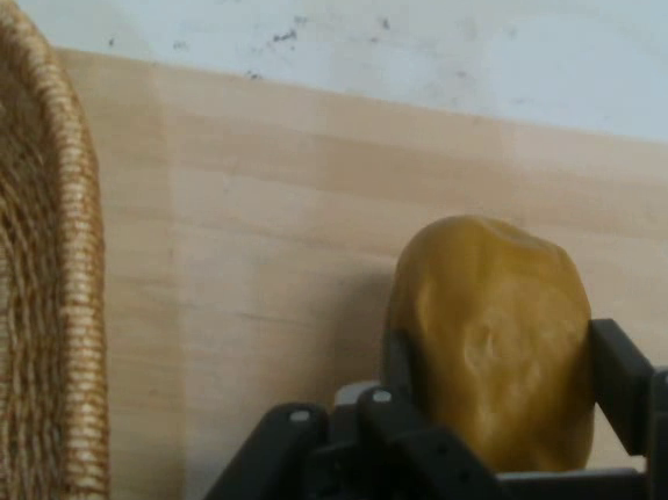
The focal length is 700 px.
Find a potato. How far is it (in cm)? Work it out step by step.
Location: (489, 298)
Endpoints: (416, 347), (586, 340)
Apparent size = sqrt((586 - 416)**2 + (347 - 340)**2) = 170 px
Real size ~ 4.2 cm
Distance = focal length * real size / apparent size = 700 * 4.2 / 170 = 17.3 cm
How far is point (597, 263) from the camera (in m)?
0.281
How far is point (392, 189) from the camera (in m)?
0.287
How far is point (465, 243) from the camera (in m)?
0.184
